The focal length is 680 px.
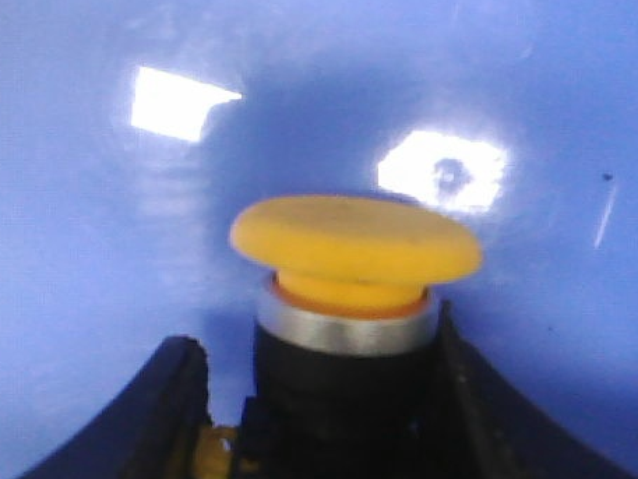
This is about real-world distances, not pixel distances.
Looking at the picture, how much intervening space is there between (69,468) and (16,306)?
64mm

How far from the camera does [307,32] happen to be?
127 mm

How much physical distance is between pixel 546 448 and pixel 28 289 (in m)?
0.10

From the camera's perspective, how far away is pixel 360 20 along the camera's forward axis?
12.7cm

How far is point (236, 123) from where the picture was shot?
0.13 meters

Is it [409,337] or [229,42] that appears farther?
[229,42]

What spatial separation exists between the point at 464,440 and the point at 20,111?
97mm

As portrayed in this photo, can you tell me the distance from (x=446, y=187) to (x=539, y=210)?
1.8 centimetres

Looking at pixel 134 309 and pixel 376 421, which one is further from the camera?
pixel 134 309

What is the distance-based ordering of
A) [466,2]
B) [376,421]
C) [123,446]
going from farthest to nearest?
1. [466,2]
2. [376,421]
3. [123,446]

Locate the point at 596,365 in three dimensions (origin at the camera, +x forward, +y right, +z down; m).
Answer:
(0.136, 0.055, 0.025)

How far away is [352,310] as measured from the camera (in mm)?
105

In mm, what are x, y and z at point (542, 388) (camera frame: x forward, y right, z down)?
(137, 44, 29)

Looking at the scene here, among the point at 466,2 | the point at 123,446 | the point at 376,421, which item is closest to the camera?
the point at 123,446

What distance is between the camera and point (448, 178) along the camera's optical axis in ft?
0.43

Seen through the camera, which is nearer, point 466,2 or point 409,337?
point 409,337

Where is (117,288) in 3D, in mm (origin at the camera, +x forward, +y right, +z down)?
(133, -39, 9)

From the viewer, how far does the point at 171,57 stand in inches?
5.00

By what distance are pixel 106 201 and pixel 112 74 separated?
0.02 meters

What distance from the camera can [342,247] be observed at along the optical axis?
0.10 metres

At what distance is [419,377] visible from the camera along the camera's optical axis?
11.0cm

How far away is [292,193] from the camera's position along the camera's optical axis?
0.13m
